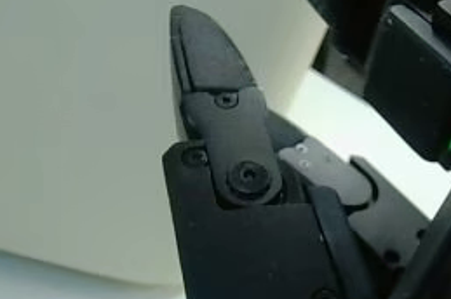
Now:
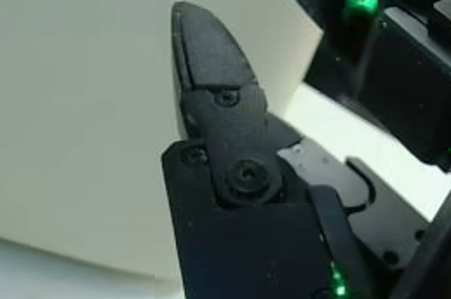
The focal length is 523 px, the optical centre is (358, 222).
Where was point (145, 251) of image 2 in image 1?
[145, 258]
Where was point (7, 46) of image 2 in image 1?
[0, 61]
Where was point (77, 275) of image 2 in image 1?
[77, 284]
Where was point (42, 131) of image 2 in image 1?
[38, 144]
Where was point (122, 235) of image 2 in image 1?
[121, 245]
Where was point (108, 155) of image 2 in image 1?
[105, 167]
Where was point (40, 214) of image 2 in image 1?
[39, 225]
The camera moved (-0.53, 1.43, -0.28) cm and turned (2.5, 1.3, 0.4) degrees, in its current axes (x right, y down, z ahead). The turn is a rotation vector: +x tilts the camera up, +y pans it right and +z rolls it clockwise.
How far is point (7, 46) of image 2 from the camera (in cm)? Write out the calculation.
Same point in image 1: (0, 61)
Lens distortion: small
With the camera's turn undone = (0, 61) rotated by (-2.5, -1.3, -0.4) degrees = (-14, 86)
Disparity in y = 86 − 46 = 40 px
Pixels from centre = 86 − 222 = -136 px
Depth = (focal length × move down − pixels from centre × move ahead) / disparity = (523 × 1.43 − (-136) × (-0.28)) / 40 = (747.89 − 38.08) / 40 = 709.81 / 40 = 17.7 cm
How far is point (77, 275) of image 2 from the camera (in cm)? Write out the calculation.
Same point in image 1: (77, 284)
Lens distortion: small
With the camera's turn undone = (77, 284) rotated by (-2.5, -1.3, -0.4) degrees = (60, 310)
Disparity in y = 310 − 275 = 35 px
Pixels from centre = 310 − 222 = 88 px
Depth = (focal length × move down − pixels from centre × move ahead) / disparity = (523 × 1.43 − 88 × (-0.28)) / 35 = (747.89 − (-24.64)) / 35 = 772.53 / 35 = 22.1 cm
